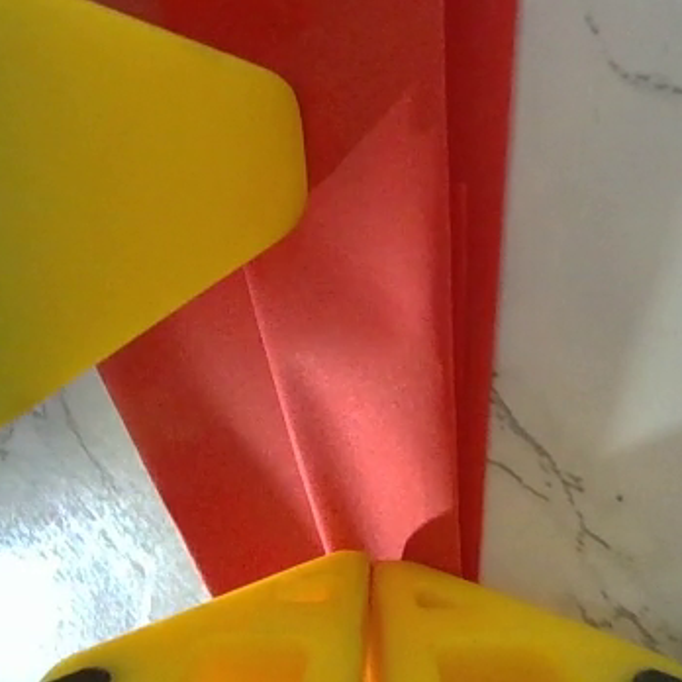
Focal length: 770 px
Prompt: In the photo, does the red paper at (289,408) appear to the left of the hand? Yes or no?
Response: yes

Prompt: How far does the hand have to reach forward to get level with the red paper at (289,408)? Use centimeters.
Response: 1.2

